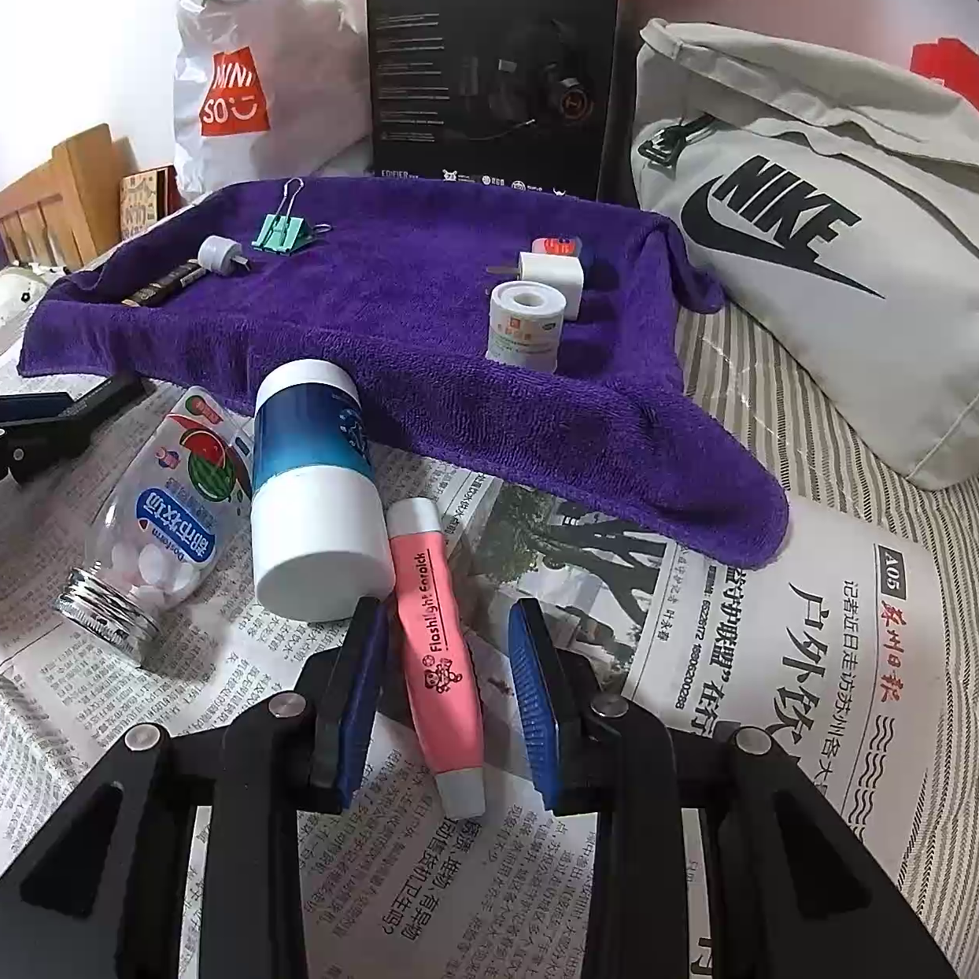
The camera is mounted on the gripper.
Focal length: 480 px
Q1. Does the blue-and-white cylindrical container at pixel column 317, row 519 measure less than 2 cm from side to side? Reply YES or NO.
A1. NO

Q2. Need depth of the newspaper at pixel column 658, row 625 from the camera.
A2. Roughly 12.2 cm

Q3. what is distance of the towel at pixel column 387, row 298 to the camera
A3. Roughly 22.7 cm

